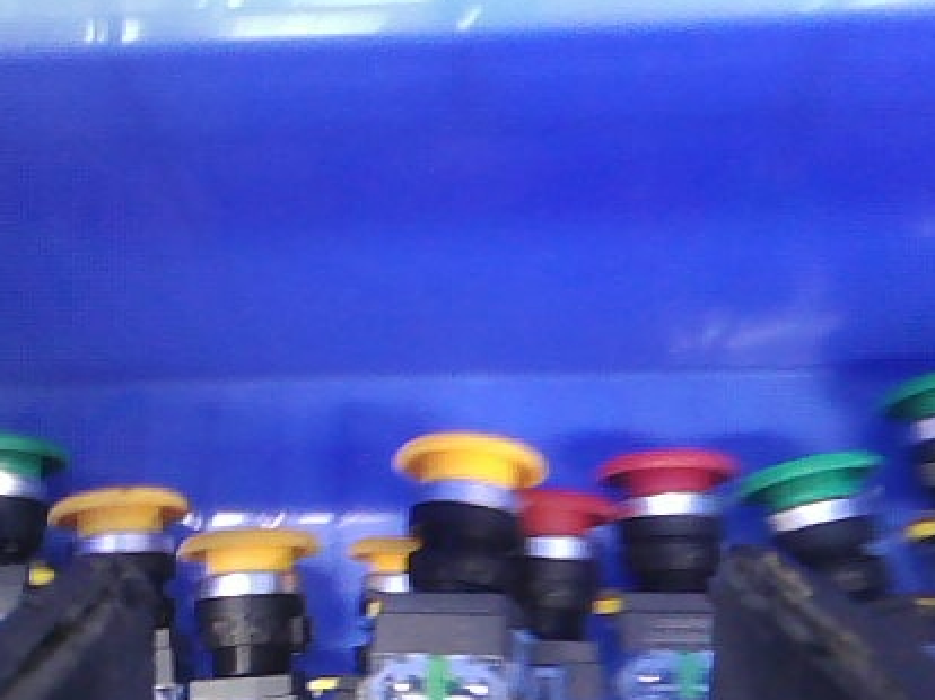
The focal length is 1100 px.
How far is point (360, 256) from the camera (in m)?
0.279
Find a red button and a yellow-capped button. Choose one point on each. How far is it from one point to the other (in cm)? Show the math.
Red button: at (669, 468), depth ≈ 29.6 cm
Yellow-capped button: at (242, 547), depth ≈ 29.3 cm
Offset across the image ≈ 11.5 cm
Depth offset = 29.6 - 29.3 = 0.3 cm
Straight-line distance = √(offset across the image² + depth offset²) = √(11.5² + 0.3²) = 11.5 cm
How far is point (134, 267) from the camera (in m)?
0.285
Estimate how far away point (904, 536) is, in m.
0.307
